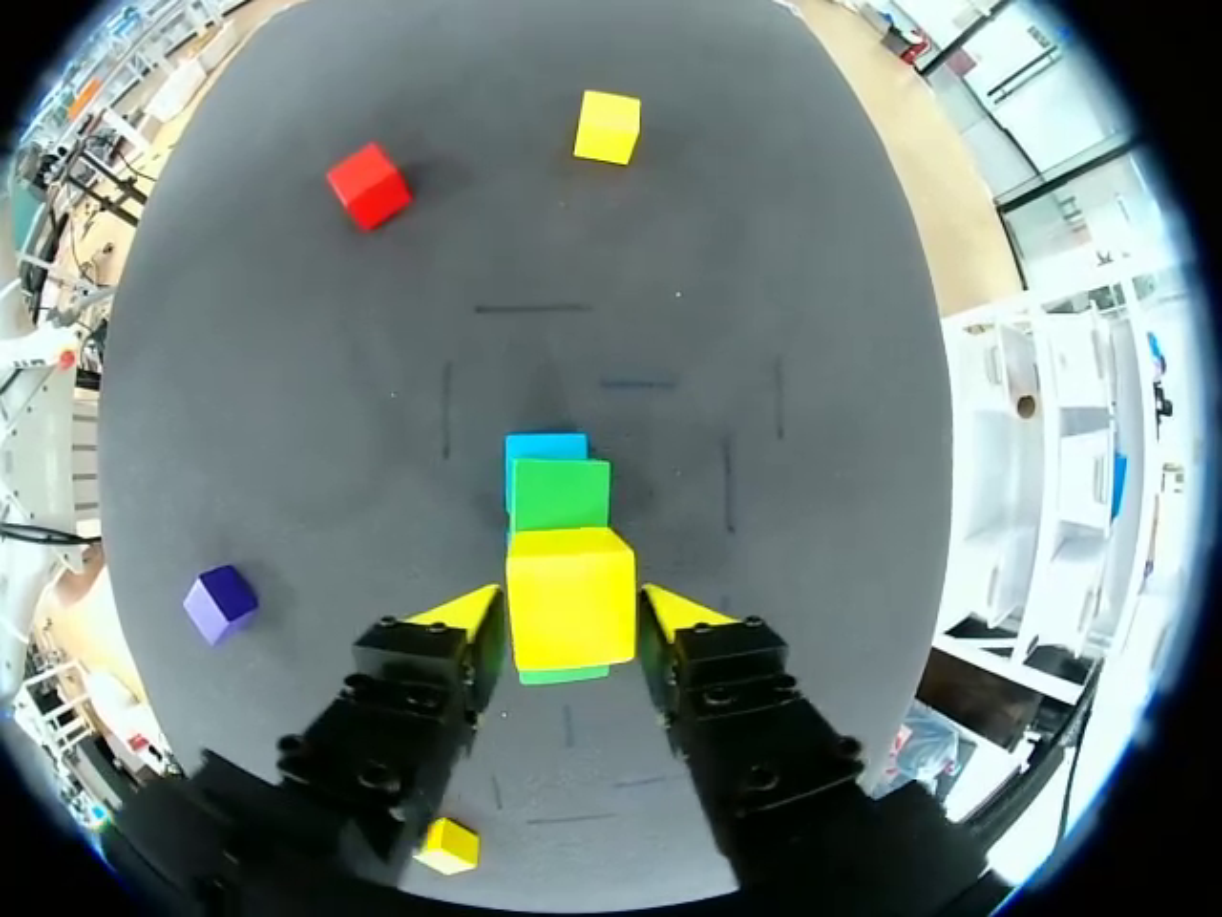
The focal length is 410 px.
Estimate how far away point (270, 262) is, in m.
0.159
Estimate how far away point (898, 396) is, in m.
0.192
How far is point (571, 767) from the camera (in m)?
0.171
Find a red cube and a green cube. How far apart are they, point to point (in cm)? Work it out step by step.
Red cube: at (371, 190), depth ≈ 14.2 cm
Green cube: at (558, 491), depth ≈ 11.5 cm
Difference in the image plane ≈ 16.3 cm
Depth difference = 14.2 - 11.5 = 2.7 cm
Distance = sqrt(difference in the image plane^2 + depth difference^2) = sqrt(16.3^2 + 2.7^2) = 16.5 cm
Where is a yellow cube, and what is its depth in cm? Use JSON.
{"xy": [608, 123], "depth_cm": 15.3}
